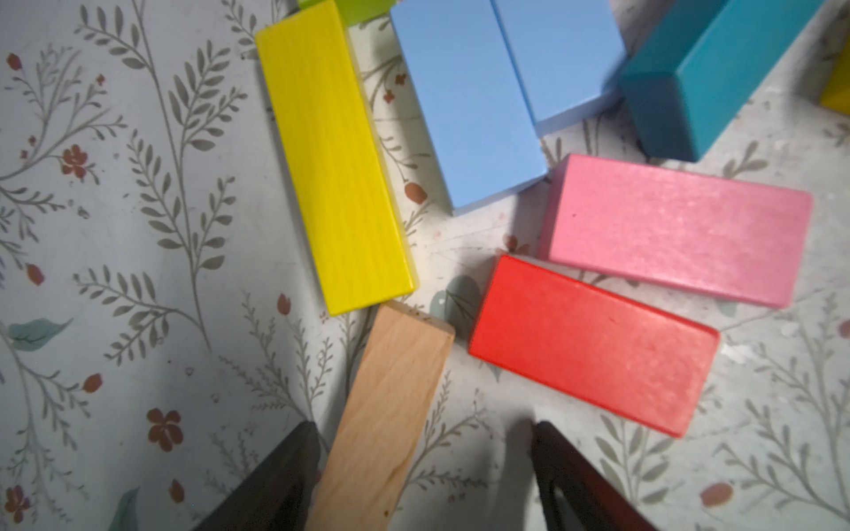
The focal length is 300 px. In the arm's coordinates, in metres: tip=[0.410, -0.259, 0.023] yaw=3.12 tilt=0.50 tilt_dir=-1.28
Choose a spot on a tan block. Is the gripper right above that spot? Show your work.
Tan block: pixel (386, 413)
Spot straight below the gripper: (424, 432)
Gap right in the image ≈ -0.010 m
Gap up in the image ≈ 0.009 m
Image right, in the arm's axes = (cos(yaw), sin(yaw)) = (cos(3.12), sin(3.12)) = (-1.000, 0.022)
Image up, in the arm's axes = (-sin(yaw), cos(yaw)) = (-0.022, -1.000)
Move = gap right · image right + gap up · image up = -0.010 · (-1.000, 0.022) + 0.009 · (-0.022, -1.000) = (0.010, -0.009) m
Target = tip + move = (0.410, -0.259) + (0.010, -0.009) = (0.420, -0.268) m
Distance to move = √(0.010² + (-0.009)²) = 0.013 m
Lined up (within 0.02 m)? 0.013 < 0.02, so yes
